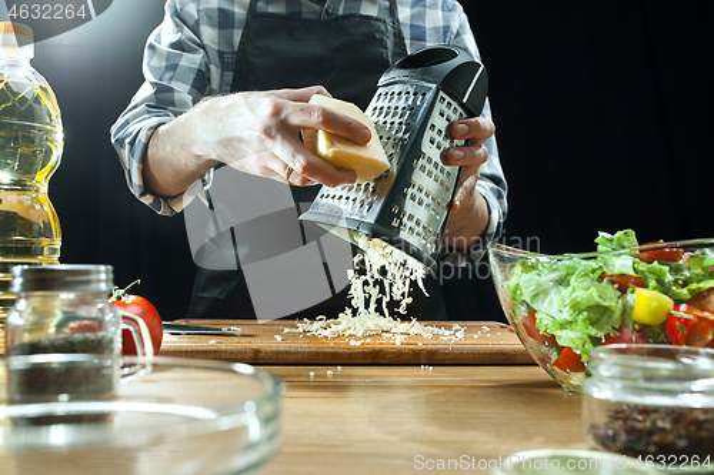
Verify: width of the metal box grater > 9 cm? Format: JSON
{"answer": true}
Which of the jar lid located at <62, 278> and the block of cheese is the camera farther from? Format: JSON
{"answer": "block of cheese"}
Before I go further, how long is the block of cheese? Use cm. Roughly is fine. Format: JSON
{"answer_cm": 10}
Tell me the distance between the camera and the metal box grater. Use cm. Roughly is fine. Format: JSON
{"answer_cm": 80}
What's the real length of the jar lid located at <62, 278>, longest dimension? Use cm. Roughly is fine. Format: JSON
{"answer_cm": 7}
